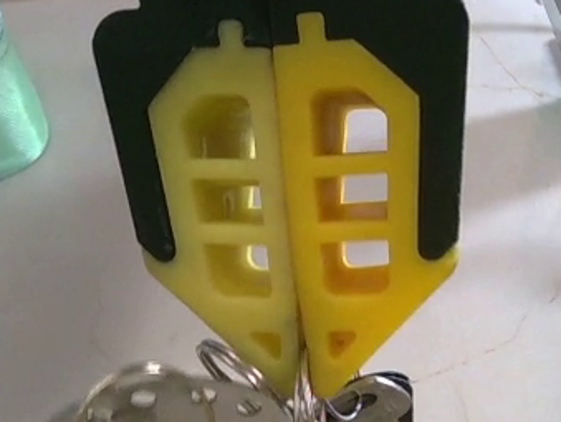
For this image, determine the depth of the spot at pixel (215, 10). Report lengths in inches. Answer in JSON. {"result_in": 3.5}
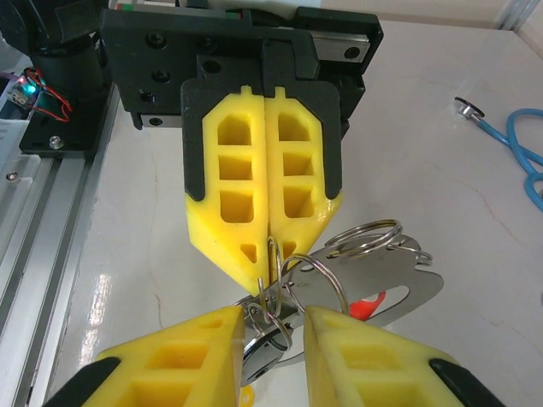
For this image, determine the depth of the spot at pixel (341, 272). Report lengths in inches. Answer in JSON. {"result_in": 4.9}
